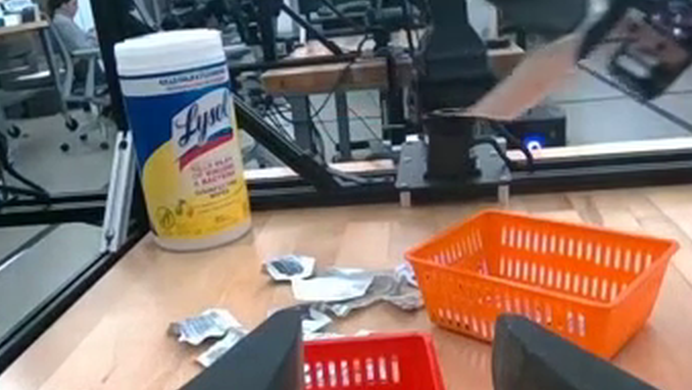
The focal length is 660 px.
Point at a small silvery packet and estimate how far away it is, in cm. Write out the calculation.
Location: (203, 327)
Edge pixels: (176, 338), (233, 316)
Size in the image = √((233 − 176)² + (338 − 316)²) = 61 px
Real size ≈ 5.2 cm
Depth = focal length × real size ÷ size in the image = 660 × 5.2 ÷ 61 = 56.3 cm
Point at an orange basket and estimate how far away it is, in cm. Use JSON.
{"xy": [566, 274], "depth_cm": 54.7}
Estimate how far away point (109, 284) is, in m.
0.678
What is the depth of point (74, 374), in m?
0.518
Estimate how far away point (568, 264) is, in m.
0.546
